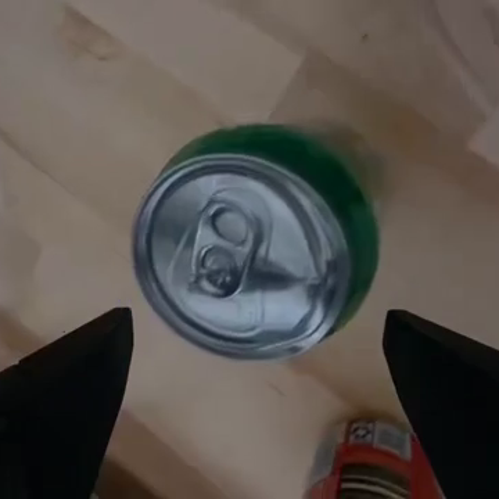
Which gripper-frame move puts the fingers right at the green canned beverage at (254, 257)?

0.003m to the left, 0.020m up and 0.002m back, relative to the hand.

